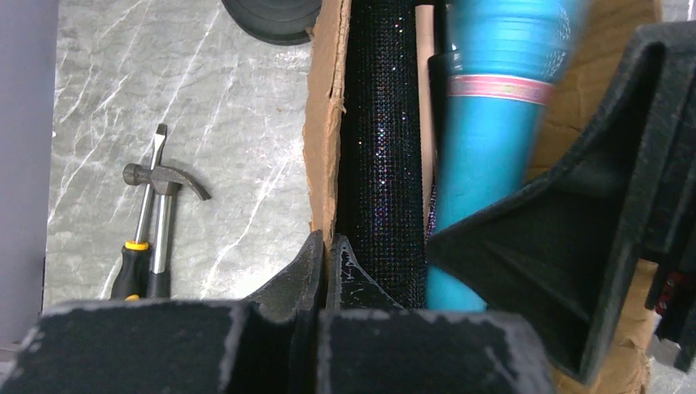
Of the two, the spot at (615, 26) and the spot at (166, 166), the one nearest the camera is the spot at (615, 26).
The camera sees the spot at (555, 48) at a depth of 5.8 inches.
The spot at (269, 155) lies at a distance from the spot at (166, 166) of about 3.4 inches.
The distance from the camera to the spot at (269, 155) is 11.5 inches.
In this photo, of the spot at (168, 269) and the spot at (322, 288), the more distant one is the spot at (168, 269).
